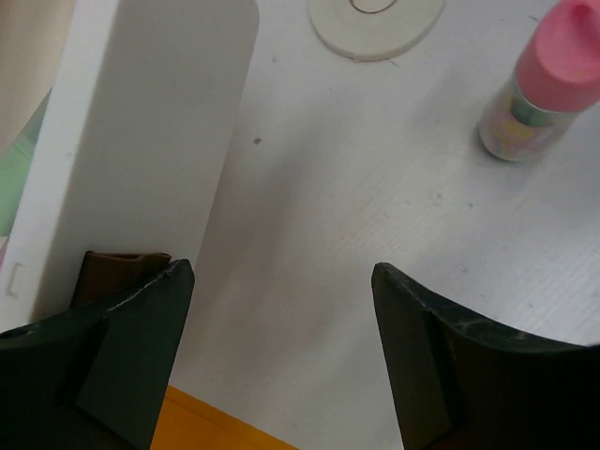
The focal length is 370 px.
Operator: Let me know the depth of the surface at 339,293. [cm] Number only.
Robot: 29.2
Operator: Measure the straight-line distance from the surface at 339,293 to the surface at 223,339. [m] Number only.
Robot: 0.111
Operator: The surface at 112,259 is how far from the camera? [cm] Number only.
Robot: 11.4
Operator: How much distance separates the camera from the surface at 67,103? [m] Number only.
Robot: 0.105
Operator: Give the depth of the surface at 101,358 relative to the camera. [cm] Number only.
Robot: 8.6
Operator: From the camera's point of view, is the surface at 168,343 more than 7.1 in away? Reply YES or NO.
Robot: NO.
